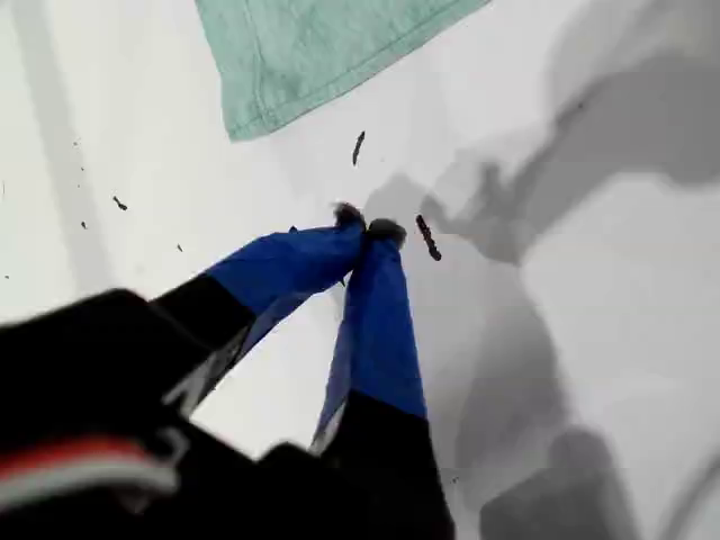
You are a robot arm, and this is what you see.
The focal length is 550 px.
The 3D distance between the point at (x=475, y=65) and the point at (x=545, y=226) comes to 4.7 centimeters.
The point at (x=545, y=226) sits 14.6 centimeters from the camera.
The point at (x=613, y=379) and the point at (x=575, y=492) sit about 3.7 centimeters from each other.
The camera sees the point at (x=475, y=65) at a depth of 14.9 centimeters.
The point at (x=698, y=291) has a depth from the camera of 13.0 centimeters.
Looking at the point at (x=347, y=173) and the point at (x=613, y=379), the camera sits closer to the point at (x=613, y=379).
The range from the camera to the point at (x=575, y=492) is 15.7 centimeters.
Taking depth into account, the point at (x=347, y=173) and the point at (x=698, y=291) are 10.3 centimeters apart.
